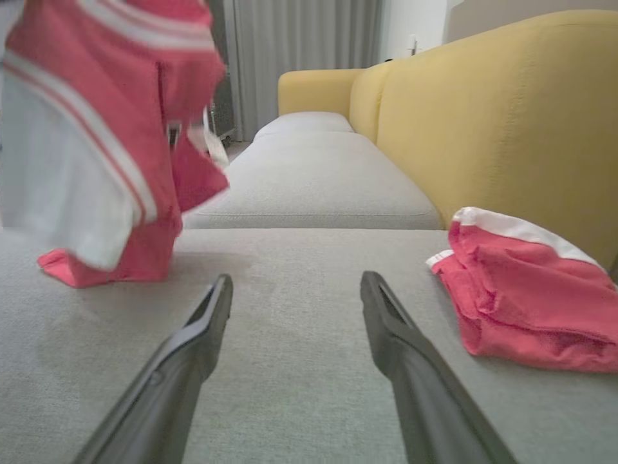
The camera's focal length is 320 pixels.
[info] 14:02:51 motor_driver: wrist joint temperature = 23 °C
<question>how far between the yellow backrest at [523, 109] and point [116, 280]
[millimetres]</question>
<answer>about 627 millimeters</answer>
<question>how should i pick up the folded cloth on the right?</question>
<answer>pinch it gently so it stays folded</answer>
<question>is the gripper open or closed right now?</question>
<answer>it's open</answer>
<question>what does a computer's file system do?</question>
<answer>it organizes how files are stored and found on a drive.</answer>
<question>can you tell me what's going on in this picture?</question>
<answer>an open gripper is over a grey sofa seat with a yellow backrest, with a folded red and white cloth on the right and more red and white fabric on the left.</answer>
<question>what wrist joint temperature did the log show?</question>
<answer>the log showed a wrist joint temperature of 23 °C.</answer>
